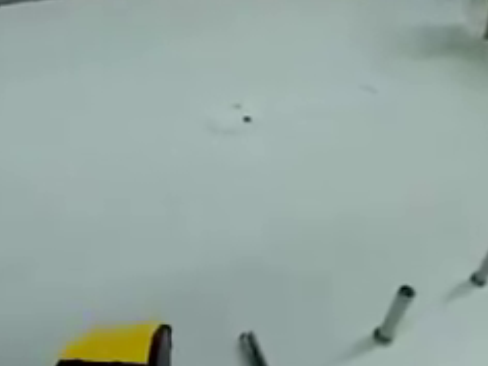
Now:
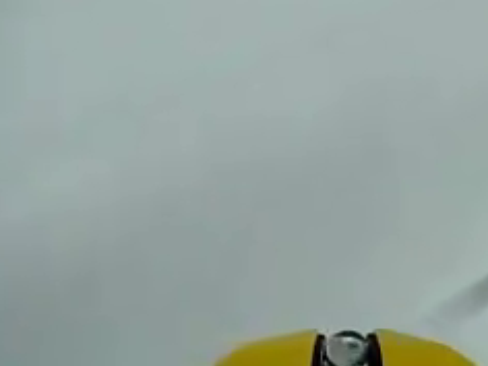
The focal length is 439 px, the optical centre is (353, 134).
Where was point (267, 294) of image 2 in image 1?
[222, 346]
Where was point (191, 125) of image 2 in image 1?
[169, 244]
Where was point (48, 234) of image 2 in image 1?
[72, 305]
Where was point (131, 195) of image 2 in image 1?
[131, 285]
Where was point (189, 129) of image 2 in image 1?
[168, 247]
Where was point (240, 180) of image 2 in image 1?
[203, 281]
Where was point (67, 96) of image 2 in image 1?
[76, 213]
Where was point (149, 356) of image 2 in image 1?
out of view
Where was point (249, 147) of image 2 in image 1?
[208, 261]
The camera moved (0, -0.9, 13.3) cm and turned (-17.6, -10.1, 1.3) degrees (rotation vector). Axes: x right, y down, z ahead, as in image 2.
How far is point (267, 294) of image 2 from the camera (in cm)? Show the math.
In image 1: (222, 346)
Lens distortion: too large to triangulate
Depth ≈ 16.9 cm
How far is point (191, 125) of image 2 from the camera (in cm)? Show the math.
In image 1: (169, 244)
Lens distortion: too large to triangulate
Depth ≈ 22.3 cm
